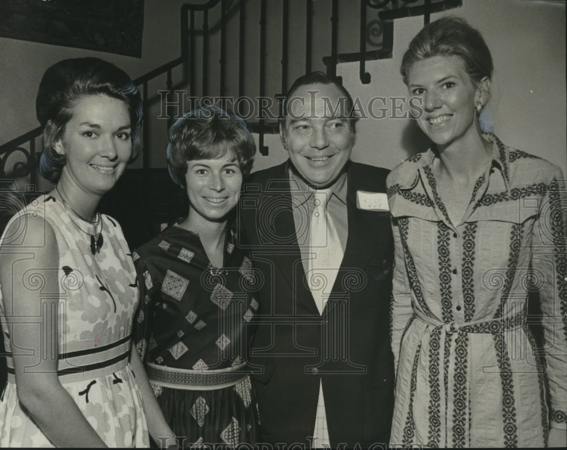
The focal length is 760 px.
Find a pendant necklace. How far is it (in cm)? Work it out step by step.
Location: (93, 236)
Edges: (55, 186), (102, 245)
Apparent size = sqrt((102 - 55)^2 + (245 - 186)^2) = 75 px
Real size: about 14.7 cm
Depth = focal length * real size / apparent size = 760 * 14.7 / 75 = 149.0 cm
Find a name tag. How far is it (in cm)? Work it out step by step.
Location: (372, 201)
Edges: (356, 198), (389, 206)
Apparent size = sqrt((389 - 356)^2 + (206 - 198)^2) = 34 px
Real size: about 7.5 cm
Depth = focal length * real size / apparent size = 760 * 7.5 / 34 = 167.6 cm
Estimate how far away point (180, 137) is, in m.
1.617
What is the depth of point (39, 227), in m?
1.353
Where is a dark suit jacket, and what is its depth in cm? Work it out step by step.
Location: (316, 334)
Edges: (286, 164), (334, 445)
Apparent size = sqrt((334 - 286)^2 + (445 - 164)^2) = 285 px
Real size: about 62.1 cm
Depth = focal length * real size / apparent size = 760 * 62.1 / 285 = 165.6 cm
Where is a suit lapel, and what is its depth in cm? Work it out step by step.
Location: (288, 240)
Edges: (282, 164), (312, 313)
Apparent size = sqrt((312 - 282)^2 + (313 - 164)^2) = 152 px
Real size: about 33.3 cm
Depth = focal length * real size / apparent size = 760 * 33.3 / 152 = 166.5 cm
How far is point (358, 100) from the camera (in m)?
1.684
